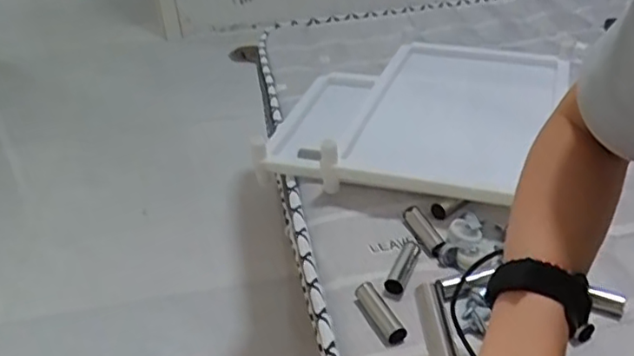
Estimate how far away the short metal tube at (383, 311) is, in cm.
64.1
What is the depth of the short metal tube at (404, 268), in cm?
69.6
